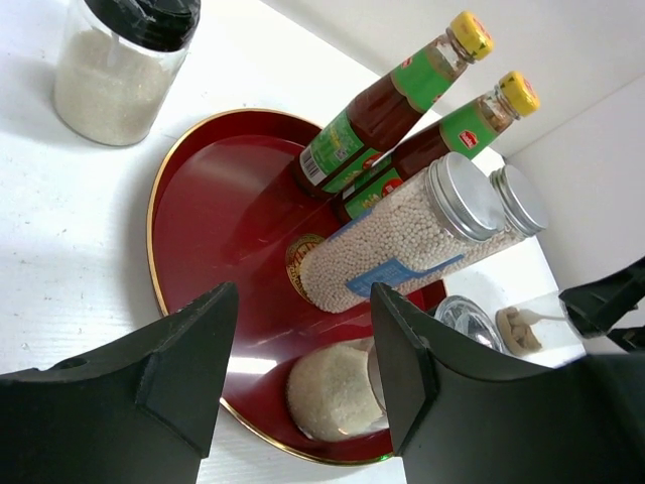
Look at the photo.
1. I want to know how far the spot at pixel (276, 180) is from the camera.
35.8 cm
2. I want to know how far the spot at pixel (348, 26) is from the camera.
57.9 cm
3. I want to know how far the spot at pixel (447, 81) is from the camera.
28.1 cm
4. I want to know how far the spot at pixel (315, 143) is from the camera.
34.8 cm
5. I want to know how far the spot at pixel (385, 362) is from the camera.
12.1 cm
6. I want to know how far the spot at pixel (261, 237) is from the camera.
31.9 cm
